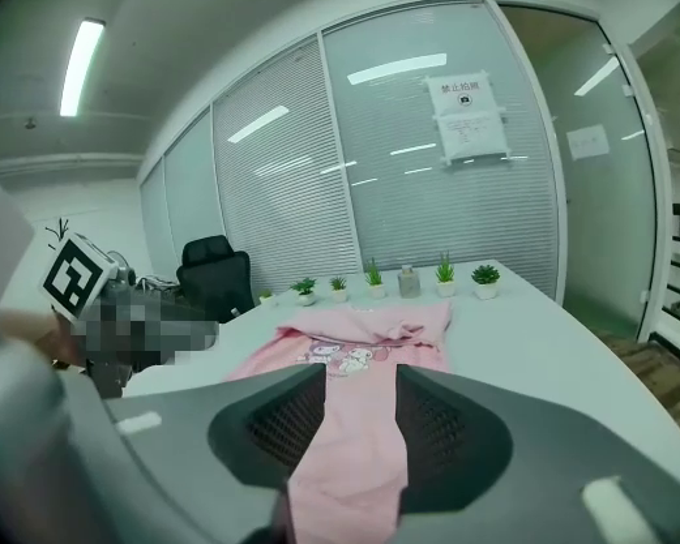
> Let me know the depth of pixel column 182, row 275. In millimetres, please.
1191 millimetres
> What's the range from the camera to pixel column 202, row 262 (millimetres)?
1247 millimetres
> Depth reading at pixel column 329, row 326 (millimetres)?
447 millimetres
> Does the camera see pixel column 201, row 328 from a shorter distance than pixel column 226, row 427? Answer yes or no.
no
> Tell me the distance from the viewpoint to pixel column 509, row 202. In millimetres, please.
724 millimetres
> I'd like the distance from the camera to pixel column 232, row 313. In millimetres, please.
1298 millimetres
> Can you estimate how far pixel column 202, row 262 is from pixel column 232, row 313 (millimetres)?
409 millimetres
